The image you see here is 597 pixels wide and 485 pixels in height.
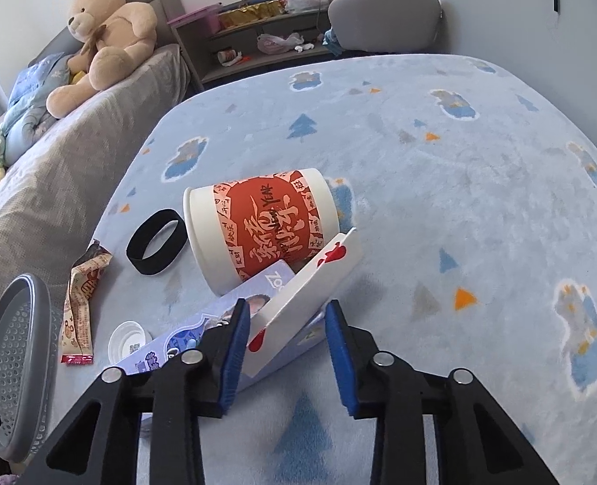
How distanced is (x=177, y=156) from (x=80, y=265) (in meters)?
0.19

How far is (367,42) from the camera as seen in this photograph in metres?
0.64

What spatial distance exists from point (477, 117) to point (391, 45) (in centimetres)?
59.4

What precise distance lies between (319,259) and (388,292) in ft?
0.19

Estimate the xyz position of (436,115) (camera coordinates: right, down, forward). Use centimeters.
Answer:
(16.1, -14.6, 26.0)

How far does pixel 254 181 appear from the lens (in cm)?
15.2

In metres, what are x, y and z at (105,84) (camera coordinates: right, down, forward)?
(-0.795, -0.655, 0.766)

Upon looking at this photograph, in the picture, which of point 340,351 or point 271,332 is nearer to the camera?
point 340,351

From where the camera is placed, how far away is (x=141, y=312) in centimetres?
18.6

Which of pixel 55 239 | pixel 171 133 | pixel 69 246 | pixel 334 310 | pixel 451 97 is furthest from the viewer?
pixel 69 246

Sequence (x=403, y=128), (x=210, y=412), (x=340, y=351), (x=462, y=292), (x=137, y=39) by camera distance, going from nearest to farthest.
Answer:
(x=210, y=412), (x=340, y=351), (x=462, y=292), (x=403, y=128), (x=137, y=39)

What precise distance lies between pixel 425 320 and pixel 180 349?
13.9 cm

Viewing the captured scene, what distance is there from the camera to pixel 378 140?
248 mm

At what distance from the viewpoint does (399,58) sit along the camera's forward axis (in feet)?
1.28

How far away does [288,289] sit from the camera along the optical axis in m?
0.12

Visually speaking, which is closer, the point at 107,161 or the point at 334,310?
the point at 334,310

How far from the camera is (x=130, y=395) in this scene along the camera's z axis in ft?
0.20

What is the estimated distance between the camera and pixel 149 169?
1.034 ft

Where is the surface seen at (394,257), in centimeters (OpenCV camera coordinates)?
(6.3, 1.0, 17.2)

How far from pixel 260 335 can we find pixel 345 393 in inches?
2.05

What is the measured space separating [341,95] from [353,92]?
0.70 inches

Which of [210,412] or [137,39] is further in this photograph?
[137,39]

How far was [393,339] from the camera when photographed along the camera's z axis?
0.14 metres
